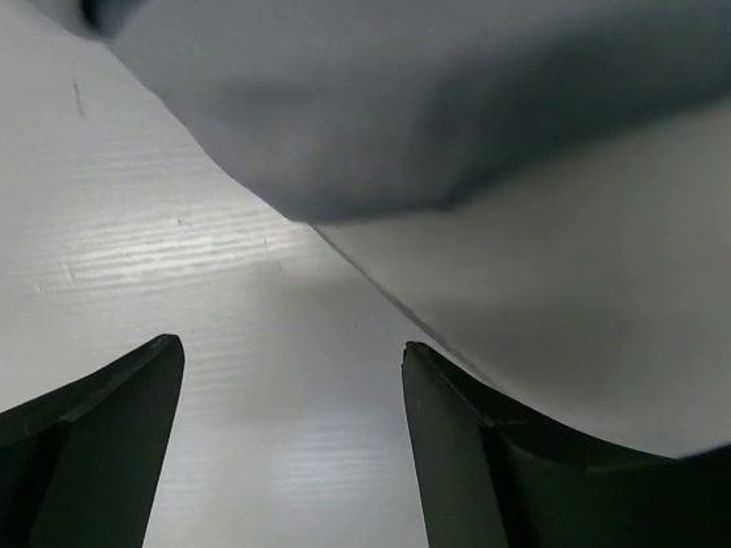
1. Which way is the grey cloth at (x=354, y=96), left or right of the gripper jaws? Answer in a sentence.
To bring the tool in line with the grey cloth at (x=354, y=96), nudge it right.
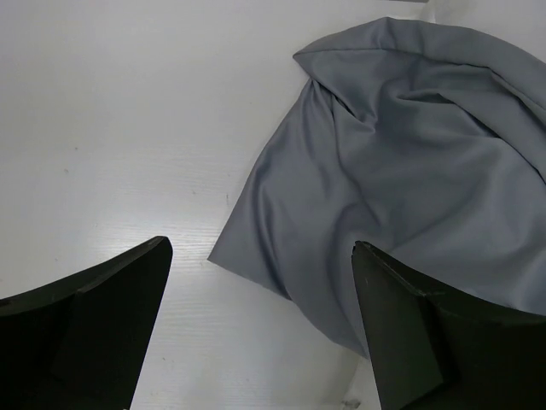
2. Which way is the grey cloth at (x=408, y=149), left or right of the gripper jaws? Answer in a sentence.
To bring the tool in line with the grey cloth at (x=408, y=149), nudge it right.
